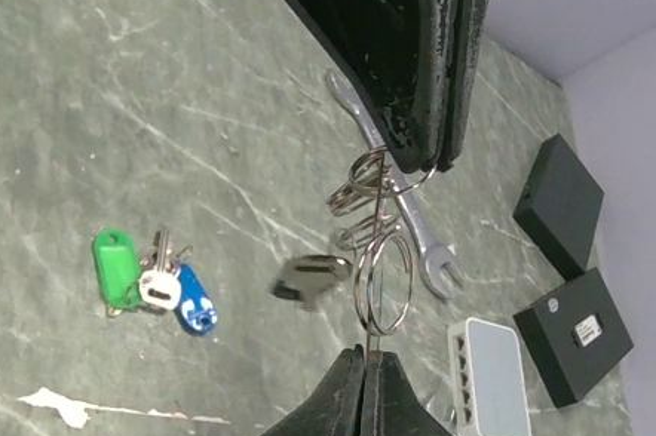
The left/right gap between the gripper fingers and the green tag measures 6.0 inches left.
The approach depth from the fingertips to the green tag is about 6.3 inches.
